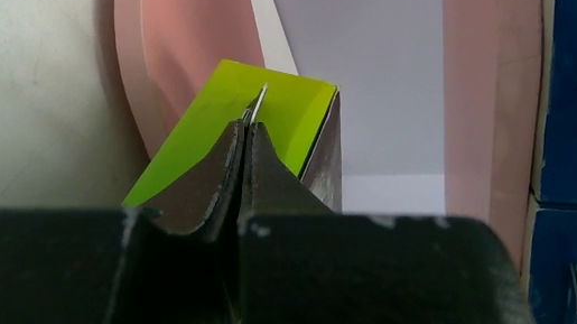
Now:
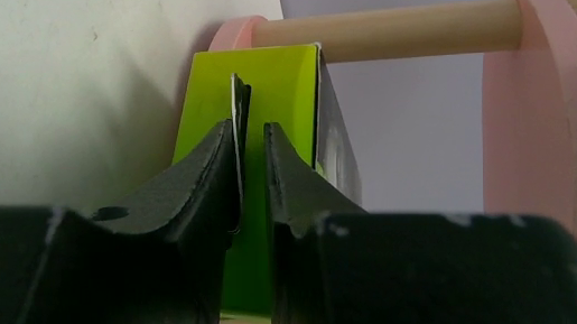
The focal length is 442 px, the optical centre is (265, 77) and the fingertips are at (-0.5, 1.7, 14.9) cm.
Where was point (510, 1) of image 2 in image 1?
out of view
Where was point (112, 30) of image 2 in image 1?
out of view
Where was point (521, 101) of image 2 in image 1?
out of view
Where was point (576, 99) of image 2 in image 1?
out of view
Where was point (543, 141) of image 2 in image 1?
[481, 10]
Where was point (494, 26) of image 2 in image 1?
out of view
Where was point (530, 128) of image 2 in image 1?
out of view
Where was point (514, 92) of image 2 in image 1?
out of view
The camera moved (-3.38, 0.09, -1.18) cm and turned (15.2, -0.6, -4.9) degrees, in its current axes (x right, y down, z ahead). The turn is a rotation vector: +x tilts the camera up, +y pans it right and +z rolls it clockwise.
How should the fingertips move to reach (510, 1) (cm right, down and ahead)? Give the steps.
Match in image 1: out of view, so can't triangulate
Depth ~ 23.8 cm
Right of the camera = (x - centre x) * depth / focal length = (510 - 265) * 23.8 / 442 = 13.2 cm
Down from the camera = (y - centre y) * depth / focal length = (1 - 77) * 23.8 / 442 = -4.1 cm
From the fingertips = (right, down, depth) - fingertips = (13.2, -4.1, 23.8) - (-0.5, 1.7, 14.9) = (13.7, -5.8, 8.9) cm
Between the fingers? no
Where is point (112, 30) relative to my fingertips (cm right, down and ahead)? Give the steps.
Match in image 1: out of view, so can't triangulate
Depth ~ 18.3 cm
Right of the camera = (x - centre x) * depth / focal length = (112 - 265) * 18.3 / 442 = -6.3 cm
Down from the camera = (y - centre y) * depth / focal length = (30 - 77) * 18.3 / 442 = -1.9 cm
From the fingertips = (right, down, depth) - fingertips = (-6.3, -1.9, 18.3) - (-0.5, 1.7, 14.9) = (-5.8, -3.6, 3.4) cm
Between the fingers? no
